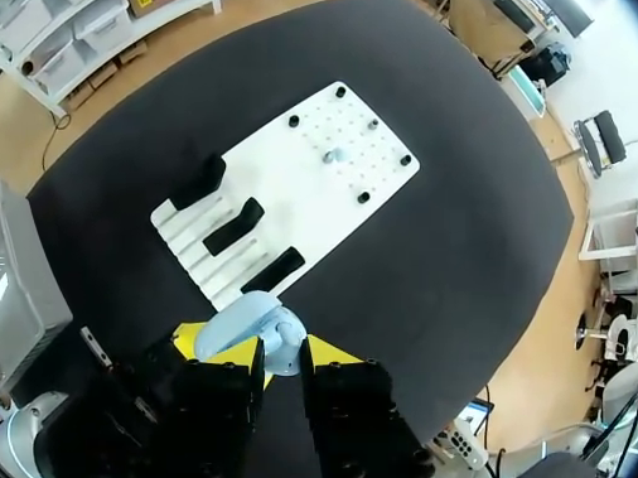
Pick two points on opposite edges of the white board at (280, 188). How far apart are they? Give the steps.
Real size ≈ 15.8 cm
Endpoints: (243, 141), (330, 251)
Size in pixels = √((330 − 243)² + (251 − 141)²) = 140 px
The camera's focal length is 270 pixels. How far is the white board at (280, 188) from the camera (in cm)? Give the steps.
Distance from the camera = focal length × real size ÷ size in pixels = 270 × 15.8 ÷ 140 = 30.5 cm
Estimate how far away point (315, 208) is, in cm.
28.6
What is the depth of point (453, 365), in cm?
28.9
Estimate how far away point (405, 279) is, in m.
0.294
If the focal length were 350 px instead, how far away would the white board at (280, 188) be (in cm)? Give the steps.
Distance from the camera = focal length × real size ÷ size in pixels = 350 × 15.8 ÷ 140 = 39.5 cm
